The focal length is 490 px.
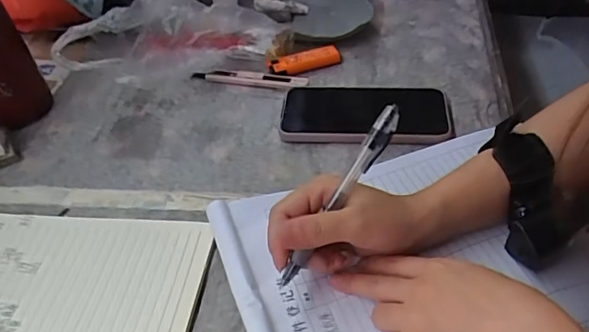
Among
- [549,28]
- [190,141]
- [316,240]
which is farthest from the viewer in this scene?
[549,28]

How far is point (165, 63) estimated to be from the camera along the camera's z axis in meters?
0.53

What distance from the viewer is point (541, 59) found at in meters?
1.07

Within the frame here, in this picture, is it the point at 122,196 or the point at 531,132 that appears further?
the point at 122,196

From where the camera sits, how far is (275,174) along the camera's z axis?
17.32 inches

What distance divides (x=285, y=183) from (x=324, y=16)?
30.2cm

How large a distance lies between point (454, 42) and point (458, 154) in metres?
0.20

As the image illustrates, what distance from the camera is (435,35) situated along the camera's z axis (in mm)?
585

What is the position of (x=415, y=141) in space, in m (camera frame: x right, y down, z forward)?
(0.113, -0.023, 0.449)

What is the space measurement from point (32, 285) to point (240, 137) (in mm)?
208

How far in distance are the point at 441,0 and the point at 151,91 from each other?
15.01 inches

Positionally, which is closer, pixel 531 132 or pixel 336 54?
pixel 531 132

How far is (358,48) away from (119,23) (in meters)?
0.25

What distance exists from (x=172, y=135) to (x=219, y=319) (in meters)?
0.21

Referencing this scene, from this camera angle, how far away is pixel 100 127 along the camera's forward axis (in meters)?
0.51

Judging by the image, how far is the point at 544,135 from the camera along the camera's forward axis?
0.34 m

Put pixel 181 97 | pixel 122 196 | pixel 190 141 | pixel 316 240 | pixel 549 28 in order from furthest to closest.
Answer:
pixel 549 28, pixel 181 97, pixel 190 141, pixel 122 196, pixel 316 240

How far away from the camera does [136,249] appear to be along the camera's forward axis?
39.3 centimetres

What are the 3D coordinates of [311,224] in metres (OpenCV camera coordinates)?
(0.011, 0.036, 0.298)

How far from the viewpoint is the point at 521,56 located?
1087mm

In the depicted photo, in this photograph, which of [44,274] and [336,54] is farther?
[336,54]

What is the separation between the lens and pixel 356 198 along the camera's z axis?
318 mm

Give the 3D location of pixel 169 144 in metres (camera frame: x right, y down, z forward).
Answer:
(-0.117, -0.020, 0.484)
